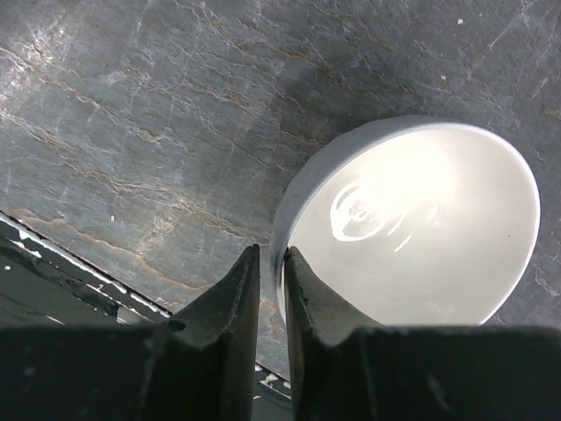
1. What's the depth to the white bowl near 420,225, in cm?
About 19.9 cm.
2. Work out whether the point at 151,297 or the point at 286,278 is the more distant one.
The point at 151,297.
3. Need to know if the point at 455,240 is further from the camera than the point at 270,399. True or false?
False.
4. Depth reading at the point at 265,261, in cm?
About 21.6 cm.
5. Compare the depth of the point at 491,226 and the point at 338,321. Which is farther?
The point at 491,226.
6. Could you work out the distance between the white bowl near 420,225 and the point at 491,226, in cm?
About 3.4 cm.
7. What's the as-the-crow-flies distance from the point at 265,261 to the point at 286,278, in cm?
About 9.0 cm.
